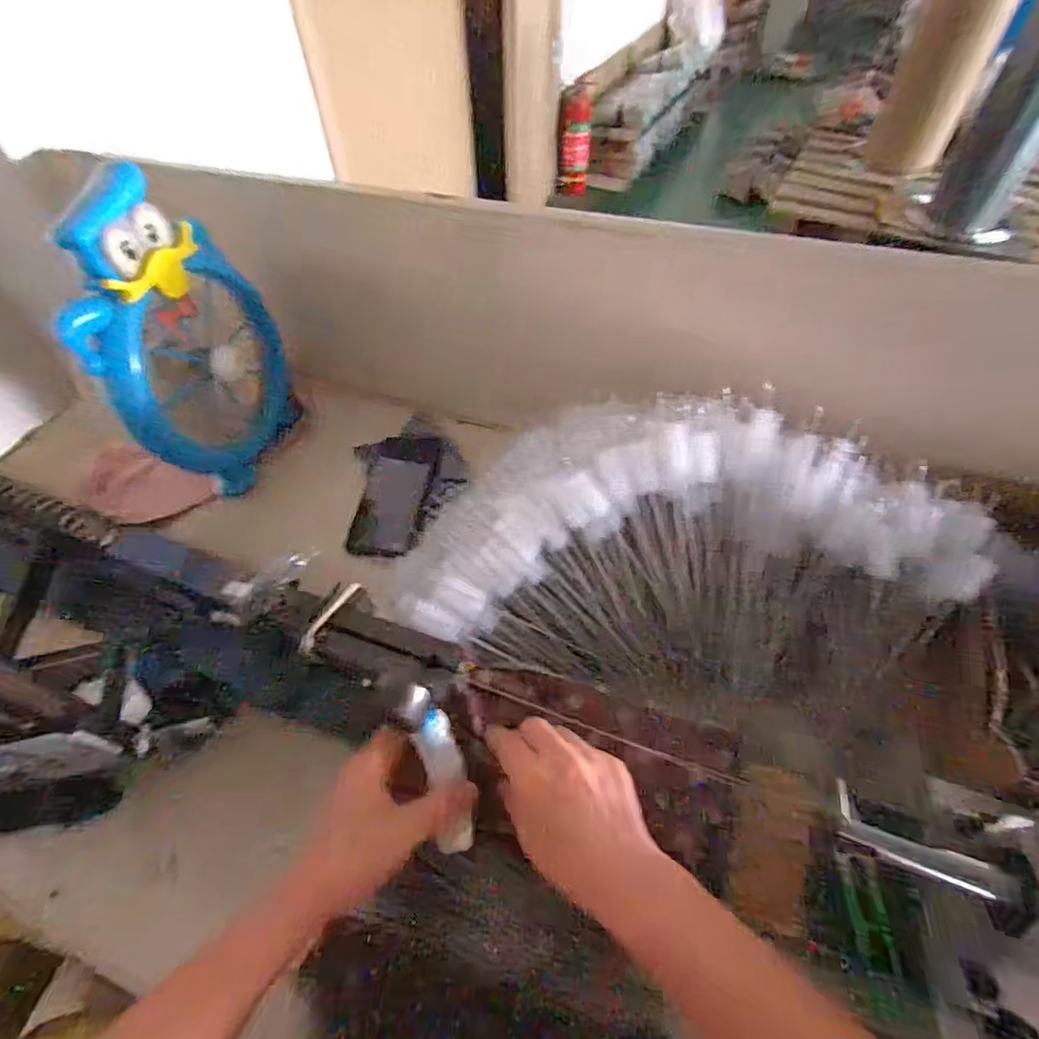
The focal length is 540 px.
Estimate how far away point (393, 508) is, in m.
0.622
